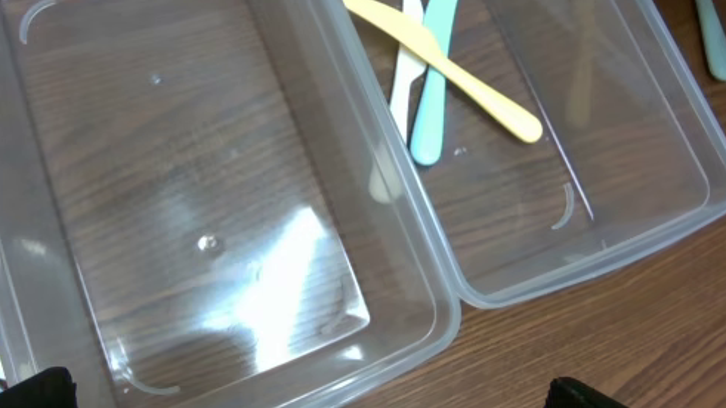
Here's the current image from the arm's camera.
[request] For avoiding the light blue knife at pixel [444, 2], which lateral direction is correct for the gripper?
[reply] Left.
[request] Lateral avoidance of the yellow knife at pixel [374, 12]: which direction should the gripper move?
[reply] Left.
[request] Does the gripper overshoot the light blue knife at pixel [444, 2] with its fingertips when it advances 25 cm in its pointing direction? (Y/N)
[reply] N.
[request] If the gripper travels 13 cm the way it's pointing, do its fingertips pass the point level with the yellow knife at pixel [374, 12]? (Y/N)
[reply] N.
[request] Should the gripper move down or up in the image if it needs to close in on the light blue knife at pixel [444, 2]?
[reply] Up.
